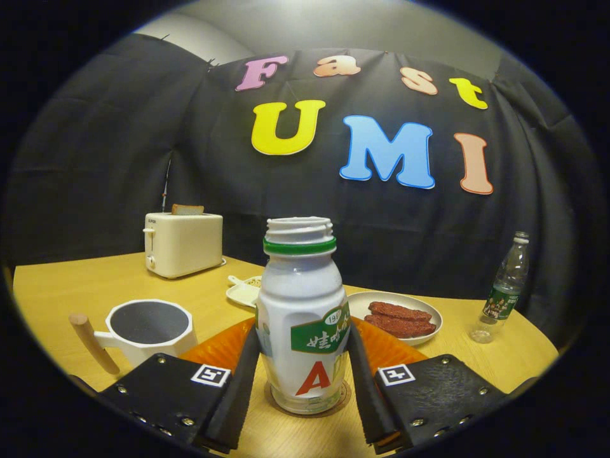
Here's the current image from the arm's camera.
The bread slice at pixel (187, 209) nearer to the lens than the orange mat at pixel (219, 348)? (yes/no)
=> No
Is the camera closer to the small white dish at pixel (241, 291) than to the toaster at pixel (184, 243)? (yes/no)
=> Yes
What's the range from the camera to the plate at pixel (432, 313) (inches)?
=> The plate at pixel (432, 313) sits about 11.3 inches away.
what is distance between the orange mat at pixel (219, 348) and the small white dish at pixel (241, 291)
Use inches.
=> About 14.4 inches, straight-line.
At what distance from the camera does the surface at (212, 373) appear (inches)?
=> The surface at (212, 373) sits about 2.4 inches away.
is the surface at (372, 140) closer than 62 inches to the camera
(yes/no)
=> Yes
